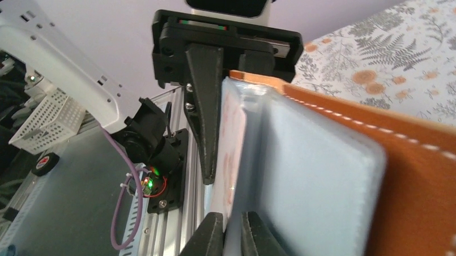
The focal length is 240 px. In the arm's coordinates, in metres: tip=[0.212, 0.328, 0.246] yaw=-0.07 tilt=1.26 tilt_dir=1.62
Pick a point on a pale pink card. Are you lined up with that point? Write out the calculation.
Pale pink card: pixel (233, 142)
Going straight down, the gripper lands at: (235, 224)
Error right in the image ≈ 0.006 m
Error up in the image ≈ 0.026 m
Image right, in the arm's axes = (cos(yaw), sin(yaw)) = (cos(-0.07), sin(-0.07)) = (0.998, -0.070)
Image up, in the arm's axes = (-sin(yaw), cos(yaw)) = (0.070, 0.998)
Move = error right × image right + error up × image up = 0.006 × (0.998, -0.070) + 0.026 × (0.070, 0.998) = (0.008, 0.026) m
Target = tip + move = (0.212, 0.328) + (0.008, 0.026) = (0.220, 0.354) m
Length of the move = √(0.008² + 0.026²) = 0.027 m
Lined up (within 0.02 m)? 0.027 ≥ 0.02, so no
